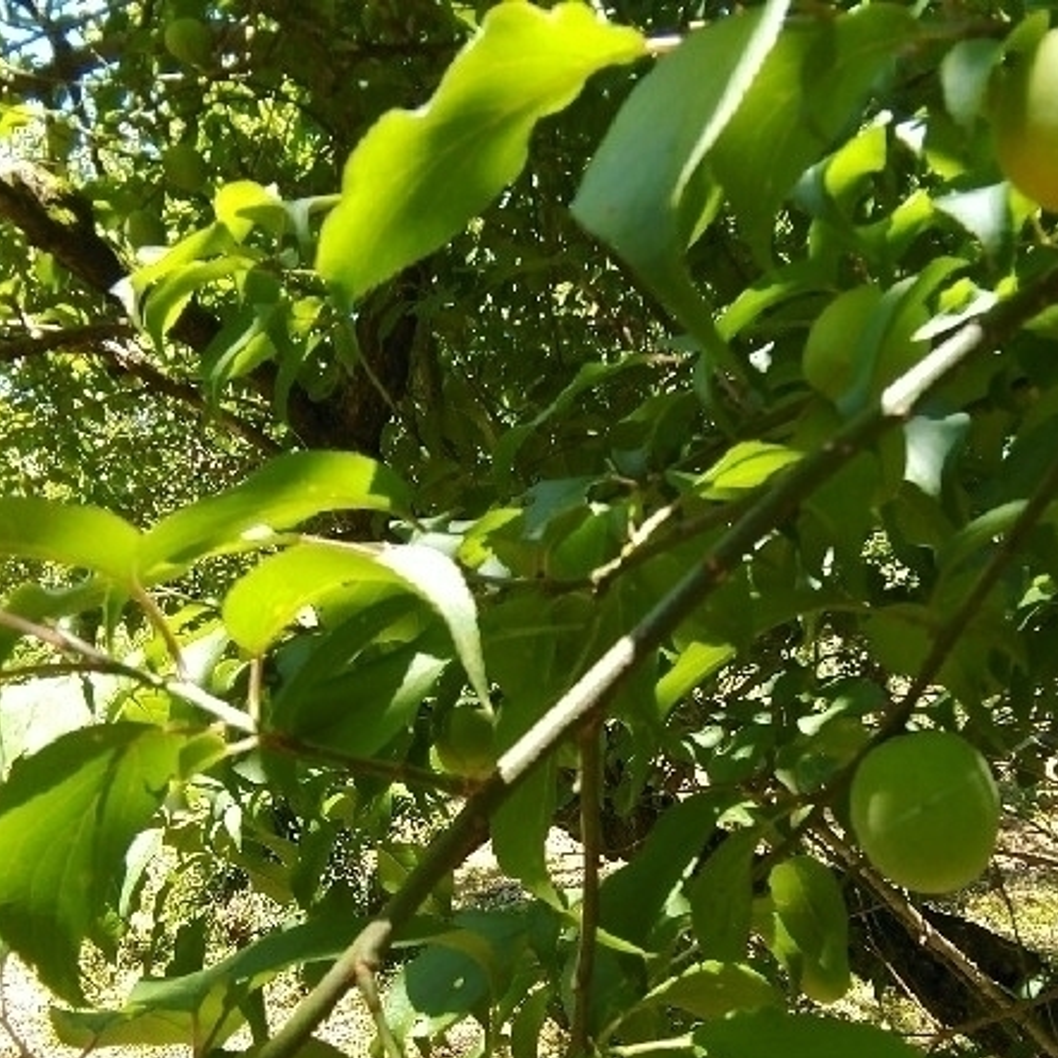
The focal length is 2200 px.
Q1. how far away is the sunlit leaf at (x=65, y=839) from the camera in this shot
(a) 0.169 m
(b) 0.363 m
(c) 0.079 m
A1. (b)

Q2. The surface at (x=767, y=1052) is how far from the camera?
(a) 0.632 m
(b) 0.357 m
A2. (b)

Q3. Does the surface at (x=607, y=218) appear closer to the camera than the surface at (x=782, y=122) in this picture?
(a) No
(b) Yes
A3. (b)

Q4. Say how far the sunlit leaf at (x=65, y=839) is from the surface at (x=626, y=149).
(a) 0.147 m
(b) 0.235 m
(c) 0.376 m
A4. (a)

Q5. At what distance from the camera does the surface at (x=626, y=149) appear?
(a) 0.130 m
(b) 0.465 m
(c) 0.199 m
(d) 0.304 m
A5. (d)

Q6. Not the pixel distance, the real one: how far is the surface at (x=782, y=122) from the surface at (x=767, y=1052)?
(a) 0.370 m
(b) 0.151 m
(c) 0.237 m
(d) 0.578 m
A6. (b)

